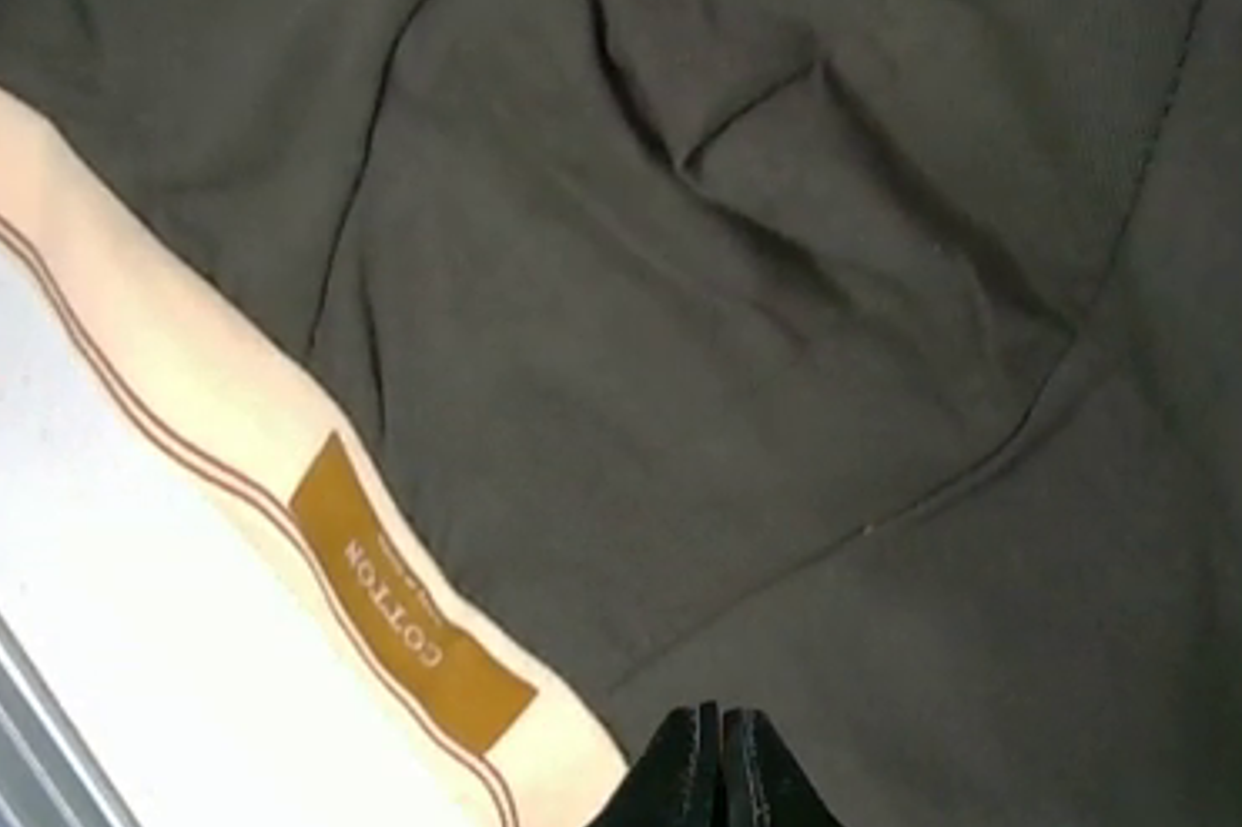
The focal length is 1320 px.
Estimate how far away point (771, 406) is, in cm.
17.6
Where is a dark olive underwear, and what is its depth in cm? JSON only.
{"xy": [975, 155], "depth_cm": 14.9}
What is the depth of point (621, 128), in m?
0.170
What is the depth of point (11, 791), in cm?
33.9
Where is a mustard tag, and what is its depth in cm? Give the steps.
Location: (410, 607)
Edges: (302, 479), (502, 735)
Apparent size = √((502 − 302)² + (735 − 479)²) = 325 px
Real size ≈ 5.7 cm
Distance = focal length × real size / apparent size = 1320 × 5.7 / 325 = 23.2 cm
